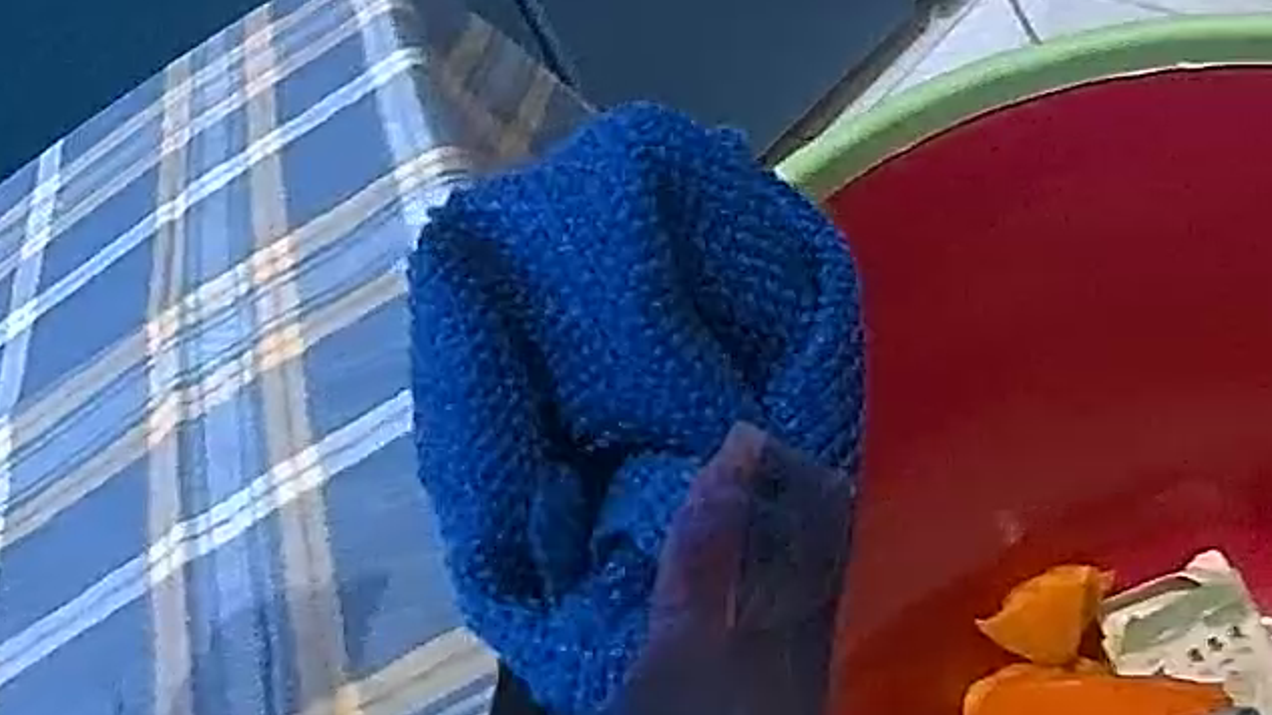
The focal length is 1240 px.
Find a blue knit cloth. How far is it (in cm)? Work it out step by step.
Pixel: (617, 302)
Endpoints: (449, 563), (842, 563)
Apparent span = 842 − 449 = 393 px
True span ≈ 3.7 cm
Depth = focal length × true span ÷ apparent span = 1240 × 3.7 ÷ 393 = 11.7 cm
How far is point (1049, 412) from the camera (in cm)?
37.0
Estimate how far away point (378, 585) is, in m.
0.23
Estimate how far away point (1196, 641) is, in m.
0.40
